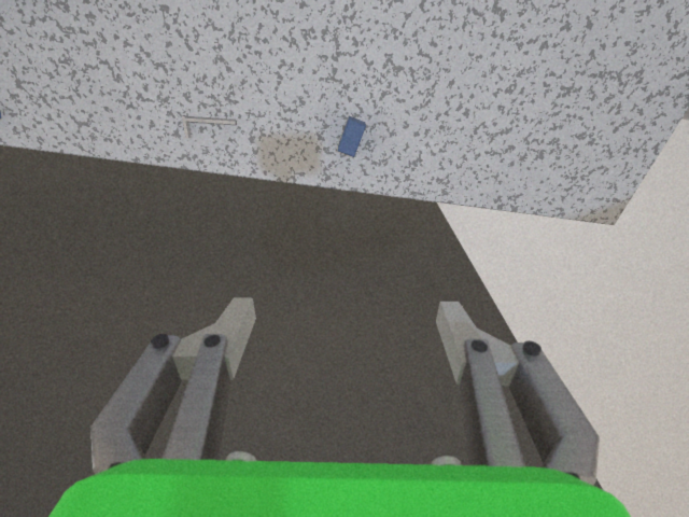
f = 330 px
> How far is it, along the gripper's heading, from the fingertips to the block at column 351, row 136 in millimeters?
264 mm more.
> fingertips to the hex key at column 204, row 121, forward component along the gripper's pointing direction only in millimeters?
Around 283 mm to go.
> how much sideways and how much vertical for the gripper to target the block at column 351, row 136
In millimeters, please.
That's 3 mm to the right and 10 mm up.
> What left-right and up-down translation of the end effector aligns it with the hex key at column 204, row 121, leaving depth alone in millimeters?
Translate 155 mm to the left and 22 mm up.
